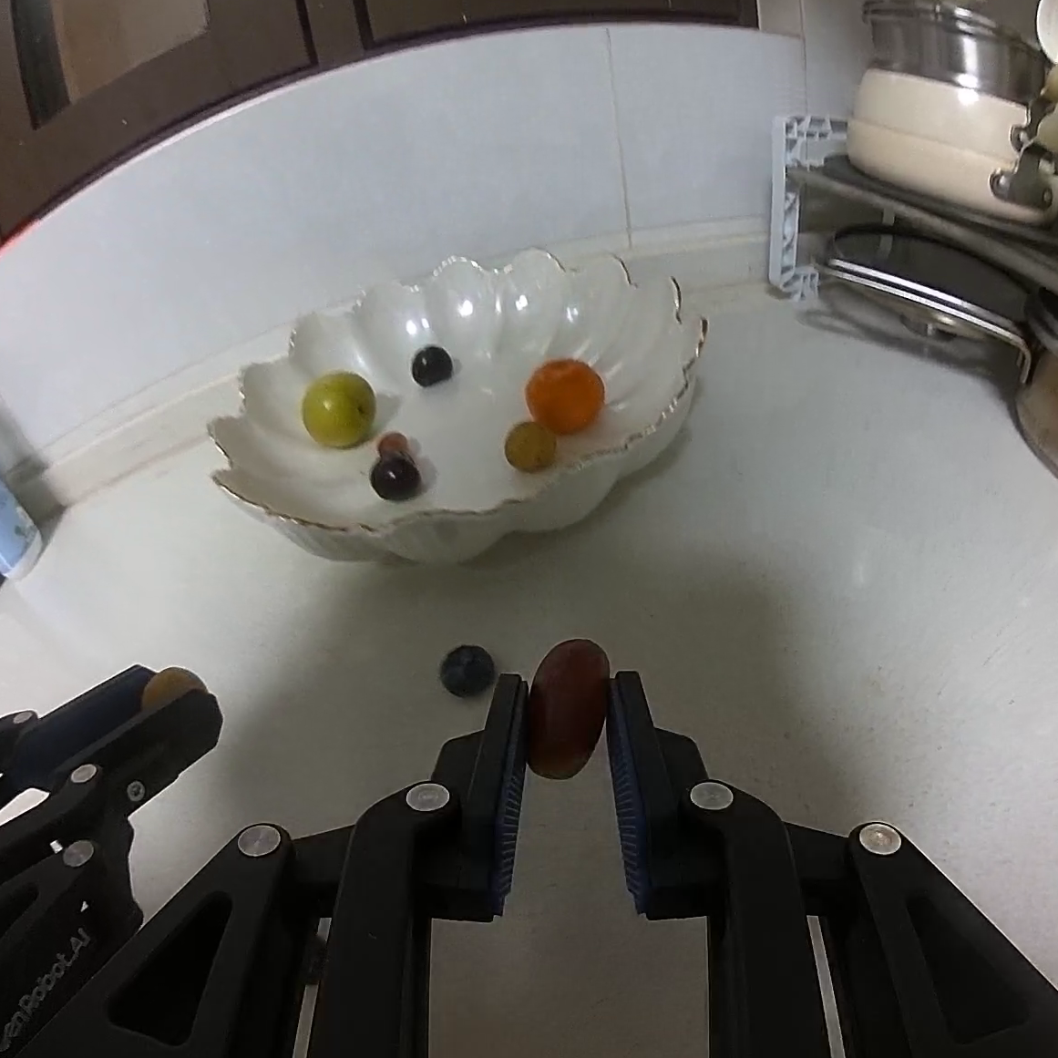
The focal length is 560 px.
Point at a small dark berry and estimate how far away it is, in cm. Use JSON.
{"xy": [469, 670], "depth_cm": 21.7}
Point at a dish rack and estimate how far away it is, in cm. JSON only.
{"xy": [809, 164], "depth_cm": 34.2}
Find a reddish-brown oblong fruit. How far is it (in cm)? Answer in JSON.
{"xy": [566, 694], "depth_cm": 11.6}
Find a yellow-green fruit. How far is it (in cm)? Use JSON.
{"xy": [338, 406], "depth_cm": 31.4}
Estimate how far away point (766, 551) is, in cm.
25.6
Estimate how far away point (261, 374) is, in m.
0.322
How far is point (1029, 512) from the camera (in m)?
0.248
